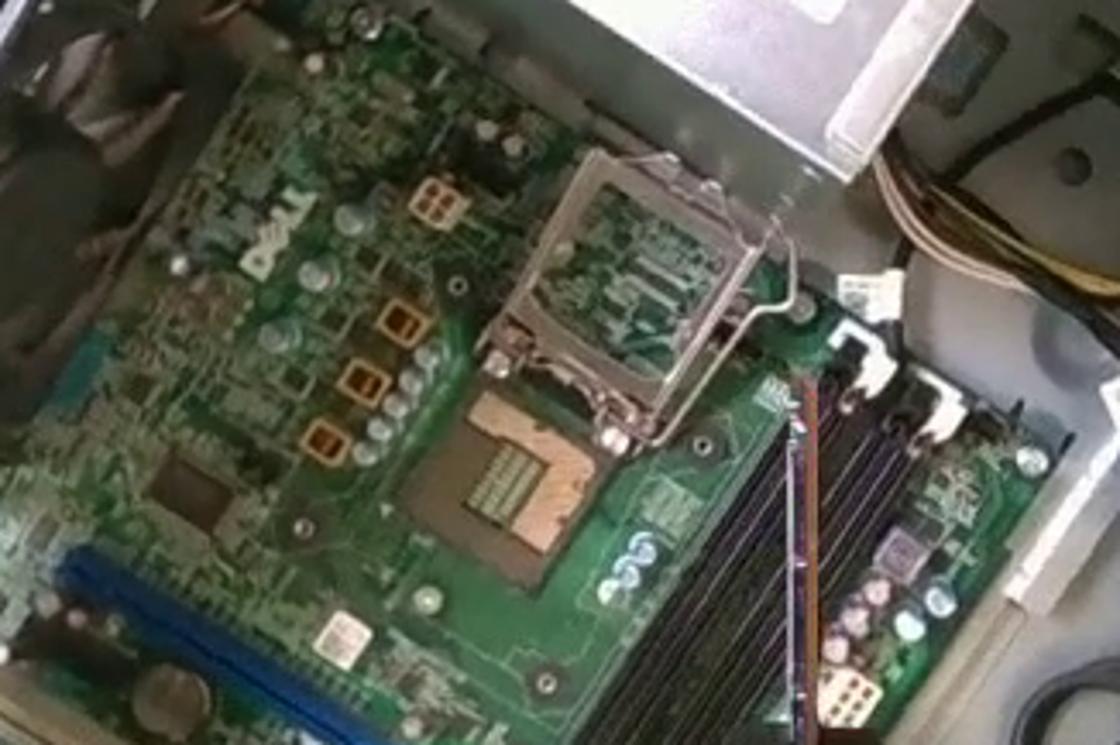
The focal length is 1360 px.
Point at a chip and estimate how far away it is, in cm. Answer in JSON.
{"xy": [506, 485], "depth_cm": 35.3}
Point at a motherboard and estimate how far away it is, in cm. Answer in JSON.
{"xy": [383, 523], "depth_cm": 35.4}
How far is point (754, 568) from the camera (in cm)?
35.0
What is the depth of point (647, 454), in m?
0.35
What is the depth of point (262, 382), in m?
0.35
